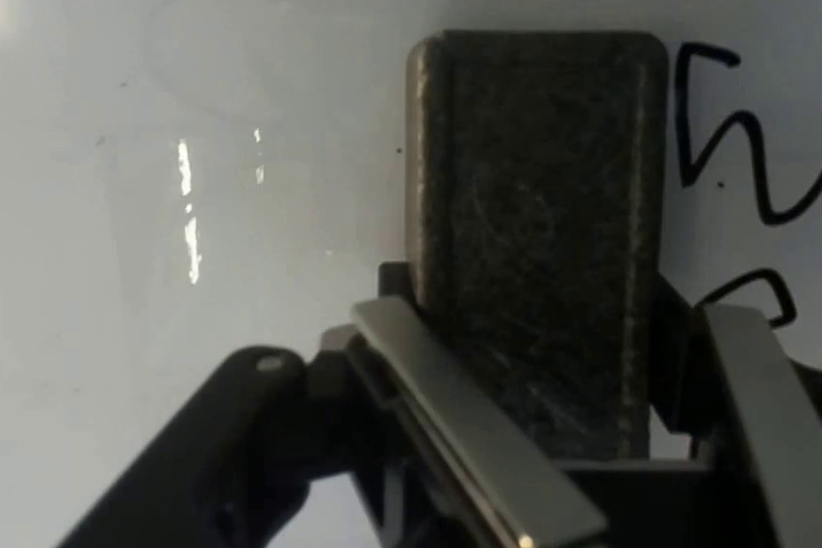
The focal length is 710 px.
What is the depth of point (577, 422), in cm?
14.3
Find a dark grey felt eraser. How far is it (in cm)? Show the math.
Position in the image: (534, 103)
Edge pixels: (407, 243), (657, 246)
Apparent size = √((657 − 407)² + (246 − 243)²) = 250 px
Physical size ≈ 5.0 cm
Distance from the camera = focal length × physical size / apparent size = 710 × 5.0 / 250 = 14.2 cm
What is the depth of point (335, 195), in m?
0.175
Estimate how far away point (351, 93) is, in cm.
16.9
